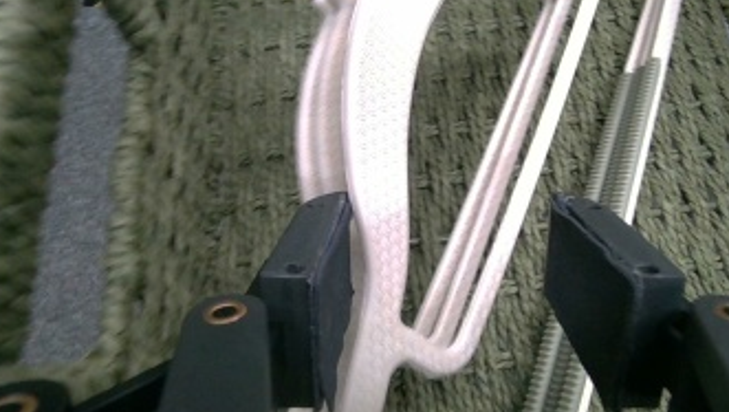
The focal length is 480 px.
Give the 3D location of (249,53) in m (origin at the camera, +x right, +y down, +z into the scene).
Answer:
(-0.050, -0.067, 0.215)

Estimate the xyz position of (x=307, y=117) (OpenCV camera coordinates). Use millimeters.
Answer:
(-14, -23, 124)

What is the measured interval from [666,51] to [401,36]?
166 mm

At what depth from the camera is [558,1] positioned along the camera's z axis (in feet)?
0.567

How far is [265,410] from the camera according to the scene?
0.052 meters

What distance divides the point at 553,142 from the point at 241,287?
140 mm

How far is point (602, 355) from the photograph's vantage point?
7.8 cm

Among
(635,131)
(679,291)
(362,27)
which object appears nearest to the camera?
(679,291)

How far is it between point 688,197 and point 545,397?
106 millimetres

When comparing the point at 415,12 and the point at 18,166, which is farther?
the point at 415,12

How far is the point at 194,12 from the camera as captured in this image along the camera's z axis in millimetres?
182

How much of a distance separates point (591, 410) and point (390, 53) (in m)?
0.141

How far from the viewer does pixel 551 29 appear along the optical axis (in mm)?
170

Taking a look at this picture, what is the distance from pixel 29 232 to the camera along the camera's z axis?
0.260ft

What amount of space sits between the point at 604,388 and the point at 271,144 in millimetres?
155

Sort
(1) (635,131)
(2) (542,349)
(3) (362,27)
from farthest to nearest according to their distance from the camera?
(1) (635,131), (2) (542,349), (3) (362,27)

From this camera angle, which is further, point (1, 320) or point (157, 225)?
point (157, 225)

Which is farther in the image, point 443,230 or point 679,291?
point 443,230

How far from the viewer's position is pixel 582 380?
15.9 centimetres

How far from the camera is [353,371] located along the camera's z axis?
88 mm

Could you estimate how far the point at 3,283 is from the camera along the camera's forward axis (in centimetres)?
7.5

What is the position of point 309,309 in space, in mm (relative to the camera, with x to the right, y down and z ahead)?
(-8, 15, 71)

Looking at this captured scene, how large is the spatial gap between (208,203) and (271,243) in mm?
30
